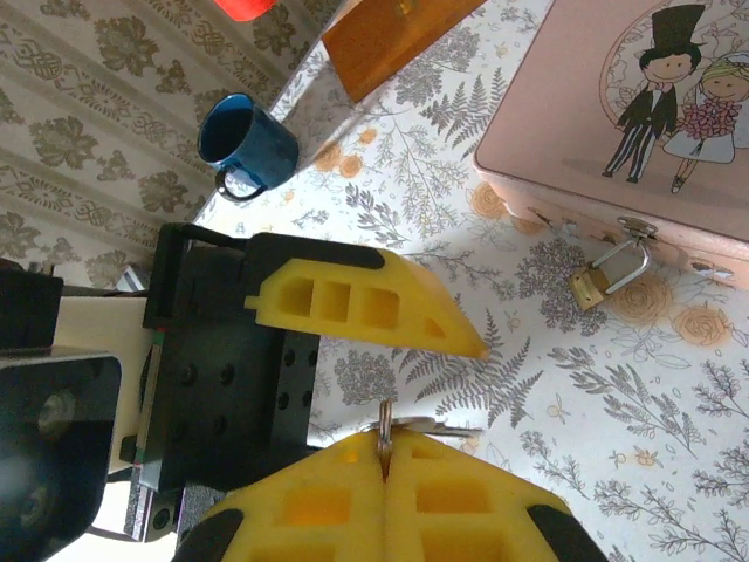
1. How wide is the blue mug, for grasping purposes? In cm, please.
Roughly 9.5 centimetres.
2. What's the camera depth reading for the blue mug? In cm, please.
Roughly 52.1 centimetres.
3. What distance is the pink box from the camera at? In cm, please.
Roughly 28.9 centimetres.
